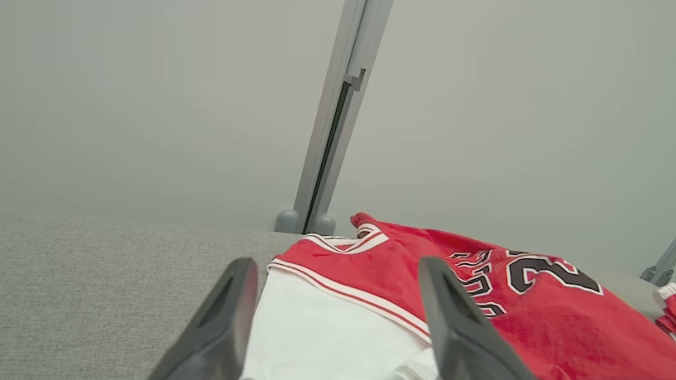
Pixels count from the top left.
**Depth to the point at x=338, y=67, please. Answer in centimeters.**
approximately 65.2 centimeters

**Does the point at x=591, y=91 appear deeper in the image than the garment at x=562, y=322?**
yes

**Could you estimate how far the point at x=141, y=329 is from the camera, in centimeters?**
approximately 23.0 centimeters

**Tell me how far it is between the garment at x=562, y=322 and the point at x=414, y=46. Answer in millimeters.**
approximately 499 millimeters

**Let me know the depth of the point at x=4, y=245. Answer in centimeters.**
approximately 27.6 centimeters

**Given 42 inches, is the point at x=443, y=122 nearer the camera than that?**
yes

